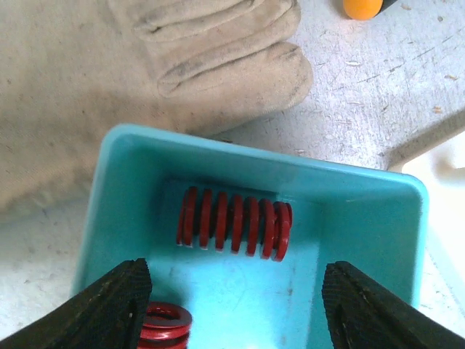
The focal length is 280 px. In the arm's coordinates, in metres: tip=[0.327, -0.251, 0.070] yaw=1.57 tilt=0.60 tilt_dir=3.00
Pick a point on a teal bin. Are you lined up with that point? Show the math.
Teal bin: at (359, 216)
Spot straight below the gripper: (229, 256)
Error right in the picture ~ 0.055 m
Error up in the picture ~ 0.020 m
Picture right, in the arm's axes = (cos(yaw), sin(yaw)) = (cos(1.57), sin(1.57)) = (0.001, 1.000)
Picture up, in the arm's axes = (-sin(yaw), cos(yaw)) = (-1.000, 0.001)
Move = error right * picture right + error up * picture up = 0.055 * (0.001, 1.000) + 0.020 * (-1.000, 0.001) = (-0.020, 0.055) m
Goal = tip + move = (0.327, -0.251) + (-0.020, 0.055) = (0.307, -0.196) m
Length of the move = sqrt((-0.020)**2 + 0.055**2) = 0.059 m
Lined up (within 0.02 m)? 0.059 >= 0.02, so no
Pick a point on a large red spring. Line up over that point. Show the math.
Large red spring: at (251, 219)
Spot straight below the gripper: (229, 256)
Error right in the picture ~ 0.008 m
Error up in the picture ~ 0.019 m
Picture right, in the arm's axes = (cos(yaw), sin(yaw)) = (cos(1.57), sin(1.57)) = (0.001, 1.000)
Picture up, in the arm's axes = (-sin(yaw), cos(yaw)) = (-1.000, 0.001)
Move = error right * picture right + error up * picture up = 0.008 * (0.001, 1.000) + 0.019 * (-1.000, 0.001) = (-0.019, 0.008) m
Goal = tip + move = (0.327, -0.251) + (-0.019, 0.008) = (0.308, -0.243) m
Length of the move = sqrt((-0.019)**2 + 0.008**2) = 0.021 m
Already lined up (within 0.02 m)? 0.021 >= 0.02, so no
